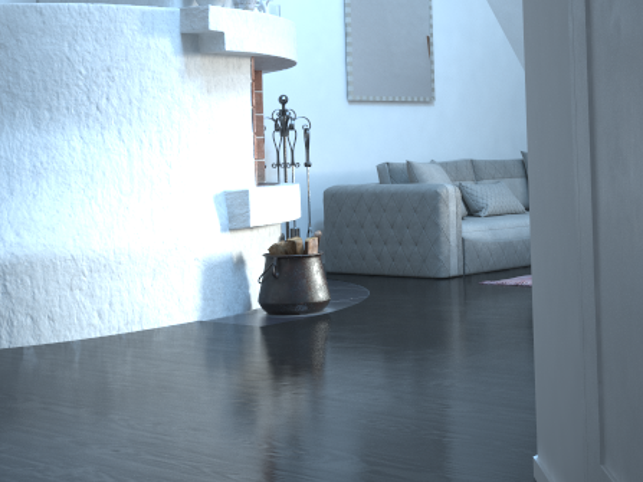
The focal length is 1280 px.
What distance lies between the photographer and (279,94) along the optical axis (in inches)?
351

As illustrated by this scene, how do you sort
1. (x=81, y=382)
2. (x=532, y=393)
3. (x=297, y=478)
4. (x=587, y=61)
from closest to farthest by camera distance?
(x=587, y=61), (x=297, y=478), (x=532, y=393), (x=81, y=382)

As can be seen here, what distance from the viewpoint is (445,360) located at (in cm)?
497

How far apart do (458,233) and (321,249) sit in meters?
1.30

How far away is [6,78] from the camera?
20.2 ft

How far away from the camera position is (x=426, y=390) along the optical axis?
14.3 feet

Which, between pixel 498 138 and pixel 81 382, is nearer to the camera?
pixel 81 382

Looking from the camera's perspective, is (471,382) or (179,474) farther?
(471,382)

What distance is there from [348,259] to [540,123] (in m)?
5.91

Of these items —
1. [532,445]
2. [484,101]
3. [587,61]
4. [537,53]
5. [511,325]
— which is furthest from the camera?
[484,101]

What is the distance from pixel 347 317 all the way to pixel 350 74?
3327 mm

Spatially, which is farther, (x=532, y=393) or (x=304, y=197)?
(x=304, y=197)

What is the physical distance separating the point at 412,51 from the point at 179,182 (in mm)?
3810

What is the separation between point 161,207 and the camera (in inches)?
252

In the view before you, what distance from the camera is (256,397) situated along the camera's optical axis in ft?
14.3

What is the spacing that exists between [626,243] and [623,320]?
0.44 feet

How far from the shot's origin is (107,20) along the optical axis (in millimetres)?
6287

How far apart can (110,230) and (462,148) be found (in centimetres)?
477

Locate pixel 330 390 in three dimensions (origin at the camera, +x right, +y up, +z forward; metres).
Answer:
(0.03, -0.51, 4.44)

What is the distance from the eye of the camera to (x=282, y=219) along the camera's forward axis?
7.07m

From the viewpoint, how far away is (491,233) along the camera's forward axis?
8626 millimetres

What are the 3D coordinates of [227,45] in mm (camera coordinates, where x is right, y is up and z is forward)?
(-479, 1007, 6554)

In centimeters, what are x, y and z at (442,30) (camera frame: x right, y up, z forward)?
(97, 169, 1013)
